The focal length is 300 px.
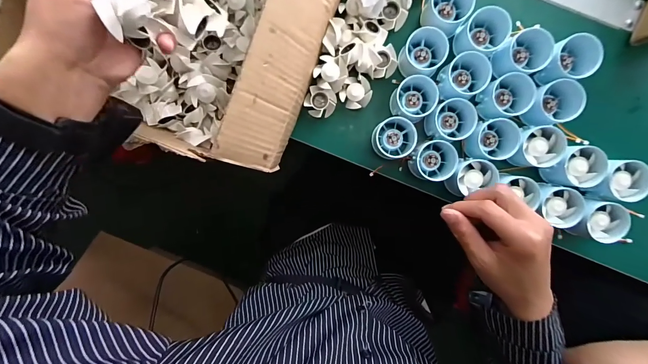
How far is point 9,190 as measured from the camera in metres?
0.24

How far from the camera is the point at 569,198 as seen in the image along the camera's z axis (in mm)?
384

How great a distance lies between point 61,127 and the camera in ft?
0.80

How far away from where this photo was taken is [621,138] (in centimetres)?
61.9

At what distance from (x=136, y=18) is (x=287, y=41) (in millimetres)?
159

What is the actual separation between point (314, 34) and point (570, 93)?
325mm

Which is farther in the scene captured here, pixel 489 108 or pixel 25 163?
pixel 489 108

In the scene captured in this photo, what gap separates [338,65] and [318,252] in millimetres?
340

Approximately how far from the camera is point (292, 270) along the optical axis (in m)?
0.56

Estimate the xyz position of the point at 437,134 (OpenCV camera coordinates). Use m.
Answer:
(0.150, -0.062, 0.394)

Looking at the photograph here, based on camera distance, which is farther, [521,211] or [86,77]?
[521,211]

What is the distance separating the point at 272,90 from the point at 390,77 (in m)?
0.17

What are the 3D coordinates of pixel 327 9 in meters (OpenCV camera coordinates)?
(0.005, -0.206, 0.365)

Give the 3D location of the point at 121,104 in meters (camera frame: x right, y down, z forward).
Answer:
(-0.196, -0.076, 0.301)

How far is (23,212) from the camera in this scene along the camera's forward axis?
0.25m

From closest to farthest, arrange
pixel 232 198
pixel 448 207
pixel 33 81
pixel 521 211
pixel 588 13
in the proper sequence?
1. pixel 33 81
2. pixel 521 211
3. pixel 448 207
4. pixel 588 13
5. pixel 232 198

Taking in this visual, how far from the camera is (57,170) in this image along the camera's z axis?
256 millimetres

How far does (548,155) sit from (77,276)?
3.704ft

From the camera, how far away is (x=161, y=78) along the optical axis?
0.39 meters

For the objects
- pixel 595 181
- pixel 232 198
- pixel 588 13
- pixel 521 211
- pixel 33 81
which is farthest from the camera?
pixel 232 198

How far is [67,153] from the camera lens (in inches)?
10.04

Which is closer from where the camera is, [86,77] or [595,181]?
[86,77]

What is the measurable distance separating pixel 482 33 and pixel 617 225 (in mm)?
302
